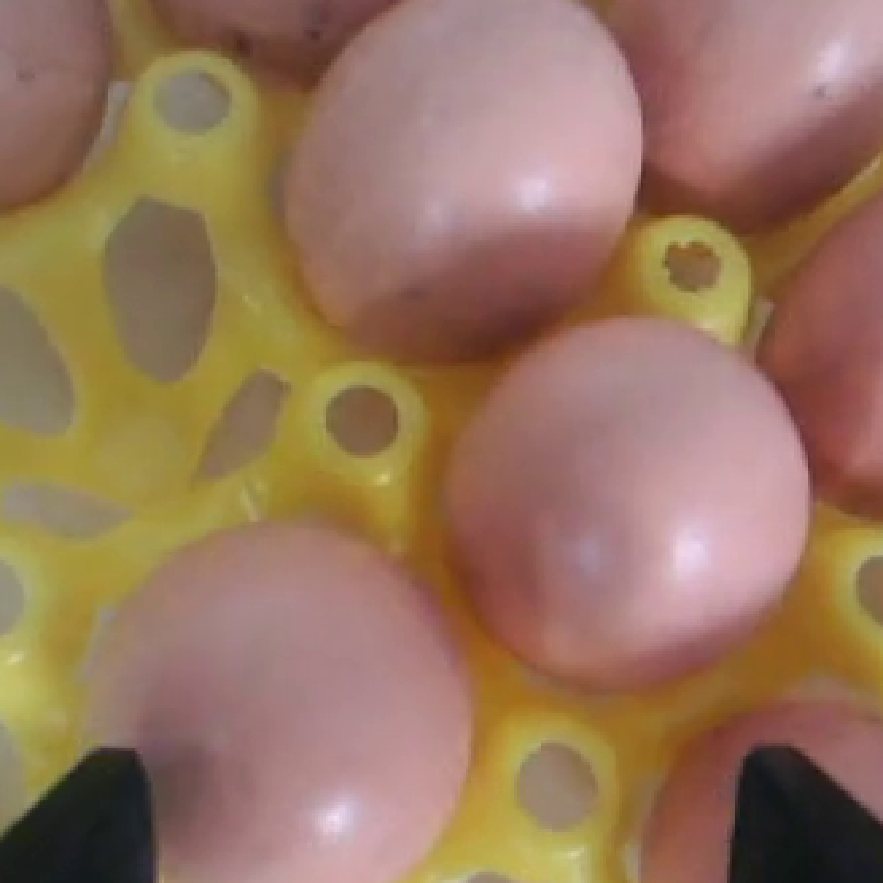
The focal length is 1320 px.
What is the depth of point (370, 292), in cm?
15.6
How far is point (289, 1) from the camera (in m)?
0.165
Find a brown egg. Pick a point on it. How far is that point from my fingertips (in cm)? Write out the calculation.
Where the fingertips would meet: pixel (456, 839), depth: about 12.0 cm
Brown egg: pixel (461, 179), depth: about 14.8 cm
Ahead = object depth - fingertip depth = 14.8 - 12.0 = 2.8 cm
Right of the fingertips: about 0.0 cm
Down from the fingertips: about -6.6 cm
Straight-line distance = sqrt(ahead^2 + right^2 + down^2) = sqrt(2.8^2 + 0.0^2 + (-6.6)^2) = 7.2 cm
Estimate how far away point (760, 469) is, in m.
0.138
